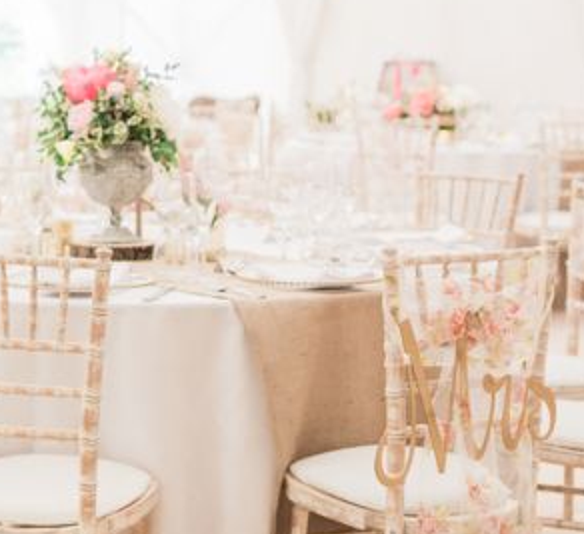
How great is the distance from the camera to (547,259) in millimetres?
3303

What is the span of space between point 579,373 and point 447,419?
43.4 inches

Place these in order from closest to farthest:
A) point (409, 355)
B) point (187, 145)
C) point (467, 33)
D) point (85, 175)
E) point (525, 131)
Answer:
point (409, 355), point (85, 175), point (187, 145), point (525, 131), point (467, 33)

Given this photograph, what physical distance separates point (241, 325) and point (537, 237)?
16.4ft

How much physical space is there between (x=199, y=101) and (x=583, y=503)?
8070mm

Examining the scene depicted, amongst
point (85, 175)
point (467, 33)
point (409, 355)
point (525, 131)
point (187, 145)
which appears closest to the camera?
point (409, 355)

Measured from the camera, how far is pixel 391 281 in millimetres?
3150

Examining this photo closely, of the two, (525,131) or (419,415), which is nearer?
(419,415)

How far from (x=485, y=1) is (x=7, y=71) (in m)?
5.88

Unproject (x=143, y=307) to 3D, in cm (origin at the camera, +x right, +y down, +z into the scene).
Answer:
(-33, 9, 347)

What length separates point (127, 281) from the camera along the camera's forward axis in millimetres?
3743

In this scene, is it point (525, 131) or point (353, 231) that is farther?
point (525, 131)

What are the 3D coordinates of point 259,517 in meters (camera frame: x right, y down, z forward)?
(-0.08, 0.55, 3.52)

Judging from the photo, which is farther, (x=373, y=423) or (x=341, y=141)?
(x=341, y=141)

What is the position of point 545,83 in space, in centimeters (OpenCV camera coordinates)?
(195, -143, 1225)

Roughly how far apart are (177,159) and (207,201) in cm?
14

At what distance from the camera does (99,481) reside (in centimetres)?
331

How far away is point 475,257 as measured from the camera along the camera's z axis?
3246mm

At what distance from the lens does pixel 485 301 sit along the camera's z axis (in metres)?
3.30

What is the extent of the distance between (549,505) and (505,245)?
0.82 m

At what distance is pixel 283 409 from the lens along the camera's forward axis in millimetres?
3523

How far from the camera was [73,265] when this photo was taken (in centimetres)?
296

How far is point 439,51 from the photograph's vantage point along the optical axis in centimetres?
1307
